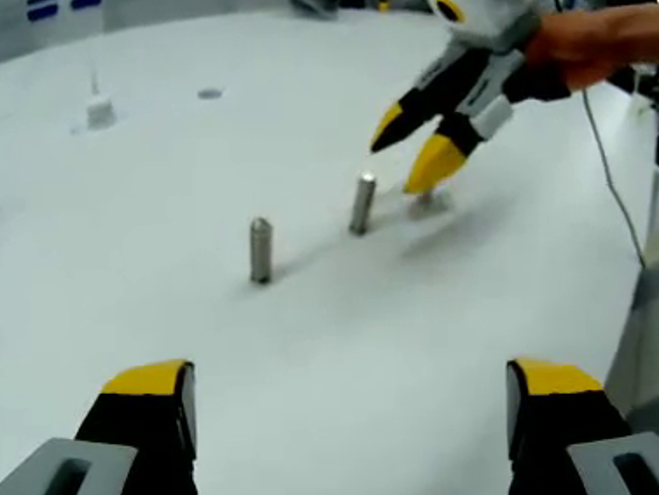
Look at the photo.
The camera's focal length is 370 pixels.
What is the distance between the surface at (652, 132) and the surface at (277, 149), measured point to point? They're about 1.146 meters apart.
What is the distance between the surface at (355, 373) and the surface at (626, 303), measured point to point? They're about 0.296 meters apart.
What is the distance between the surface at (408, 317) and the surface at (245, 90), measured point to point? They're about 0.431 meters apart.
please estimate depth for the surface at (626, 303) About 0.295 meters.
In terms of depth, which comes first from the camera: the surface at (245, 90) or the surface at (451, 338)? Going with the surface at (451, 338).
